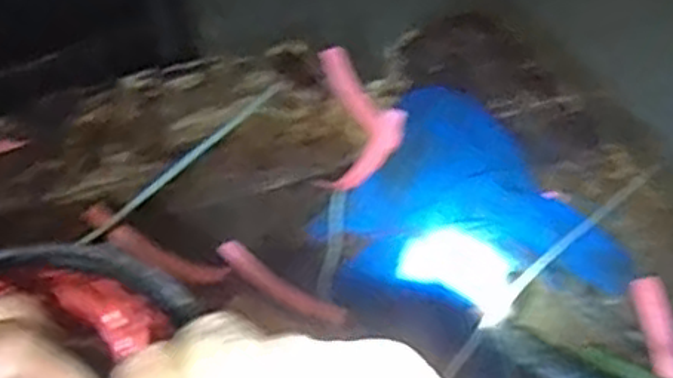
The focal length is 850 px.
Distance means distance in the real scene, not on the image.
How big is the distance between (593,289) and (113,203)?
15.67 inches

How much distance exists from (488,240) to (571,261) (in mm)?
71

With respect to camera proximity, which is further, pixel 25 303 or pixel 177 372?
pixel 25 303

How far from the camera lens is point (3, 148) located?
84.1 cm

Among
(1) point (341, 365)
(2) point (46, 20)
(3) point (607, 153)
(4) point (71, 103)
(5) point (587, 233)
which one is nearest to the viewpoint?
(1) point (341, 365)

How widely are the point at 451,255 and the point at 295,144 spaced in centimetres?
22.7

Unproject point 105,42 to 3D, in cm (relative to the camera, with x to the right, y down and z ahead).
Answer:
(-35.4, -22.6, 132.6)

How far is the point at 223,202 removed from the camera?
0.760m

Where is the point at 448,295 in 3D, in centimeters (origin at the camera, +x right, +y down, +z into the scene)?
(8.1, 7.7, 60.6)

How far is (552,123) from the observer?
31.51 inches

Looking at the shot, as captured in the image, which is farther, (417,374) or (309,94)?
(309,94)

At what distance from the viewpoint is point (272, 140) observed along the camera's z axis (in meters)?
0.803

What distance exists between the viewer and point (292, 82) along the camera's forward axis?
2.949 ft

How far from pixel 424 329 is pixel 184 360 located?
369 millimetres

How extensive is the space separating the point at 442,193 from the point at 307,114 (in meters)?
0.194

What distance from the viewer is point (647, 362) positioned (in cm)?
59.8

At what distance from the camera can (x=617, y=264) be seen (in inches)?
25.70

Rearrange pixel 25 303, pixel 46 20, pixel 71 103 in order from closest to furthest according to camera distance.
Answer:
pixel 25 303, pixel 71 103, pixel 46 20

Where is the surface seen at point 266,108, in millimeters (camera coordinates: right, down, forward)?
(-68, -78, 836)

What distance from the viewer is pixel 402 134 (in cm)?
79.1

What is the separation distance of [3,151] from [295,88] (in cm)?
29.3

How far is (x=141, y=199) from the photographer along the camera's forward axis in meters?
0.723

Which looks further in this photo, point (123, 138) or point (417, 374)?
point (123, 138)
